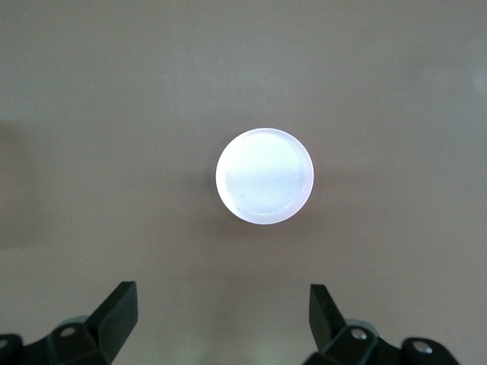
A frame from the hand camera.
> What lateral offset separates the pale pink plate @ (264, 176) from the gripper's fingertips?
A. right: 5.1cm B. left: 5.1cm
A
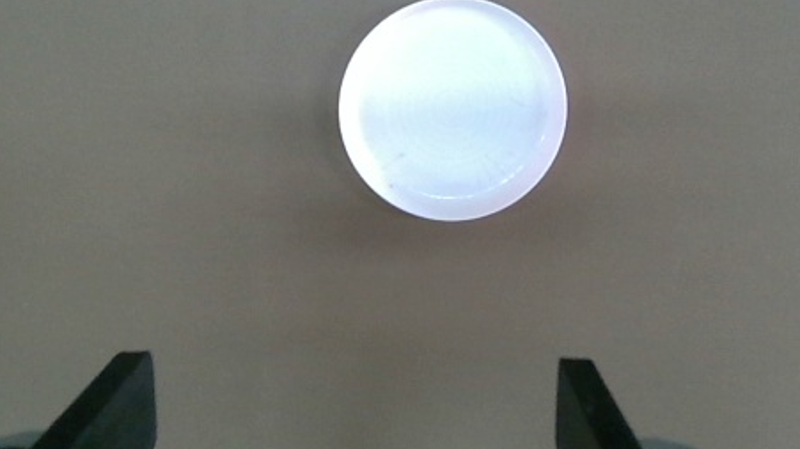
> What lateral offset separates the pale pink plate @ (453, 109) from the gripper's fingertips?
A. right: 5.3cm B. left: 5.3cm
A
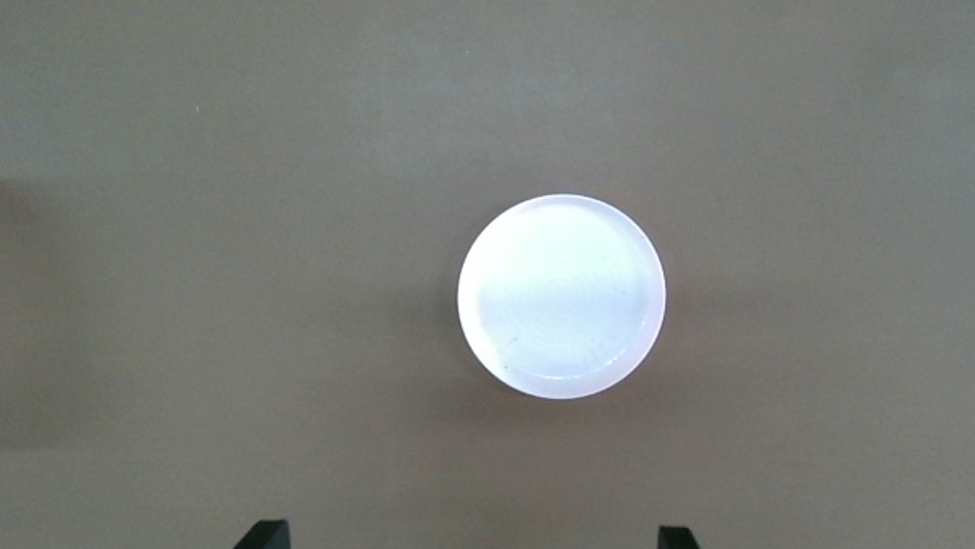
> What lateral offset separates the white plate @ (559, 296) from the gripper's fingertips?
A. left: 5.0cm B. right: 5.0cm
B
